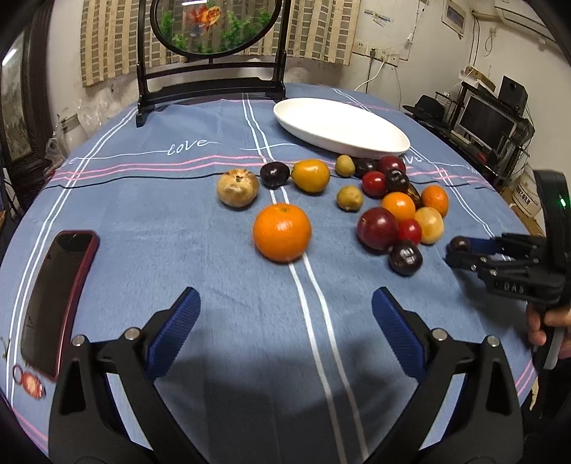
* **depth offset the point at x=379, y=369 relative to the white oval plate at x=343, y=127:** -11.1 inches
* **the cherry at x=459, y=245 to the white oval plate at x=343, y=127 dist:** 12.3 inches
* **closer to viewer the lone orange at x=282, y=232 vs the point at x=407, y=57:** the lone orange at x=282, y=232
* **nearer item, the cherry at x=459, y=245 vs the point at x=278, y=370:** the point at x=278, y=370
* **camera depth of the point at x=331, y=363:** 4.6 inches
